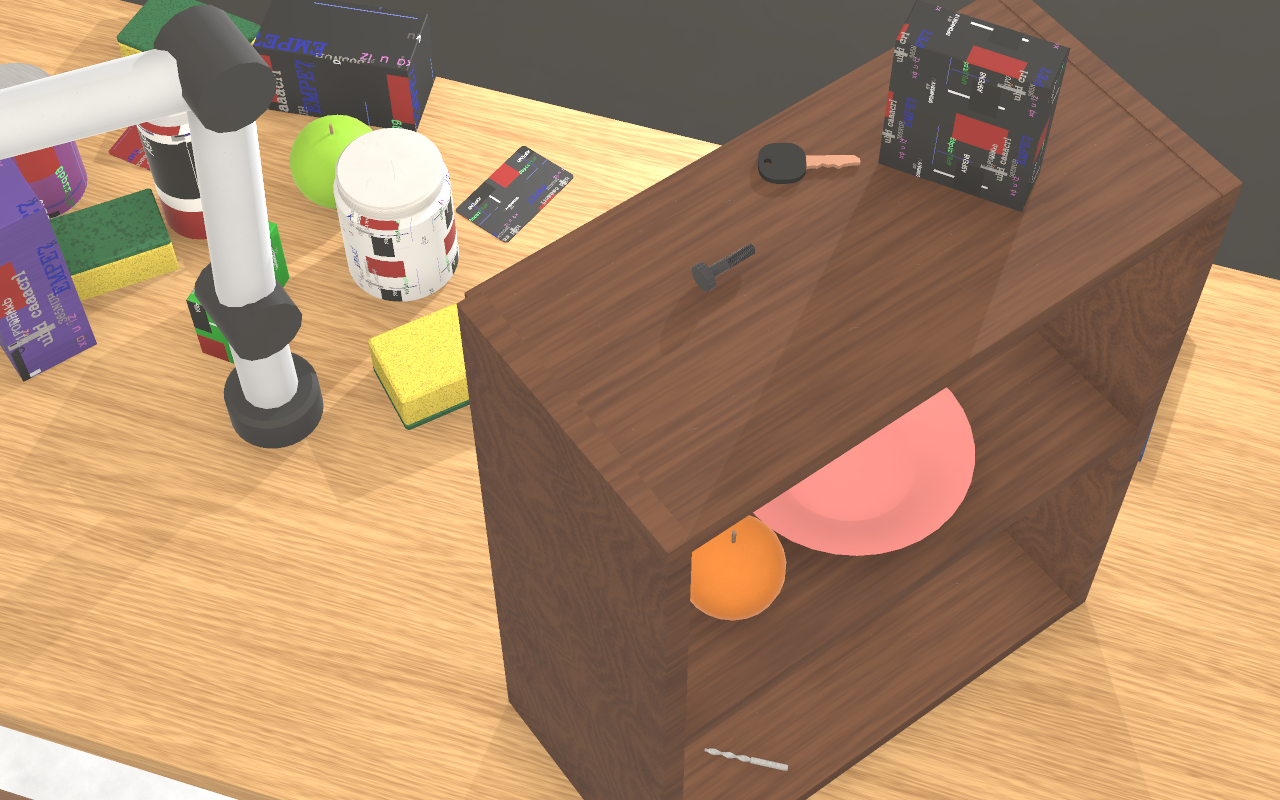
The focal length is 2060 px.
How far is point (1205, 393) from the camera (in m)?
1.530
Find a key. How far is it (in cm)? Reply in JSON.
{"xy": [795, 162], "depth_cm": 105.8}
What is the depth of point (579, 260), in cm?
102.8
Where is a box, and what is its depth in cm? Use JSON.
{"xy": [348, 61], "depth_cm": 161.6}
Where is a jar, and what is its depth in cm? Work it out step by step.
Location: (396, 214)
Edges: (380, 129), (414, 299)
Size in pixels = sqrt((414 - 380)**2 + (299 - 129)**2) = 173 px
Physical size ~ 13.3 cm
Depth = focal length * physical size / size in pixels = 2060 * 13.3 / 173 = 158.4 cm
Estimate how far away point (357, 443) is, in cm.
150.8
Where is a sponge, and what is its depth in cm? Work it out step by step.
Location: (115, 244)
Edges: (101, 203), (128, 285)
Size in pixels = sqrt((128 - 101)**2 + (285 - 203)**2) = 86 px
Physical size ~ 6.6 cm
Depth = focal length * physical size / size in pixels = 2060 * 6.6 / 86 = 158.1 cm
